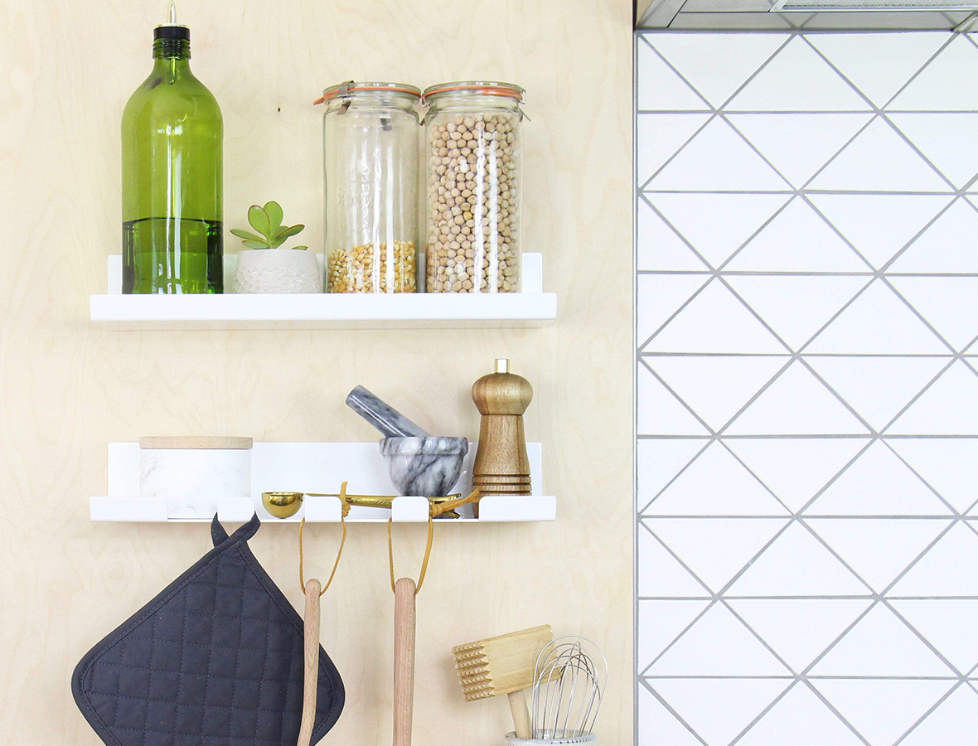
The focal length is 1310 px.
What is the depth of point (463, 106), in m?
1.508
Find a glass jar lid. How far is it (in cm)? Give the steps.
Location: (367, 89)
Opposite edges: (313, 102), (419, 88)
Apparent span = sqrt((419 - 313)**2 + (102 - 88)**2) = 107 px
Physical span ~ 12.4 cm
Depth = focal length * physical span / apparent span = 1310 * 12.4 / 107 = 151.8 cm
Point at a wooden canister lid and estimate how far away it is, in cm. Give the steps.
Location: (195, 443)
Opposite edges: (139, 442), (253, 443)
Apparent span = sqrt((253 - 139)**2 + (443 - 442)**2) = 114 px
Physical span ~ 13.2 cm
Depth = focal length * physical span / apparent span = 1310 * 13.2 / 114 = 151.7 cm
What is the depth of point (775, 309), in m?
1.650
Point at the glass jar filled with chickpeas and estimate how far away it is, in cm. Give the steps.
Location: (473, 186)
Opposite edges: (473, 81), (473, 290)
Apparent span = 290 - 81 = 209 px
Physical span ~ 24.0 cm
Depth = focal length * physical span / apparent span = 1310 * 24.0 / 209 = 150.4 cm
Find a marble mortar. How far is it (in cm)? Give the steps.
Location: (424, 463)
Opposite edges: (386, 461), (462, 464)
Apparent span = sqrt((462 - 386)**2 + (464 - 461)**2) = 76 px
Physical span ~ 8.7 cm
Depth = focal length * physical span / apparent span = 1310 * 8.7 / 76 = 150.0 cm
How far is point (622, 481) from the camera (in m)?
1.624
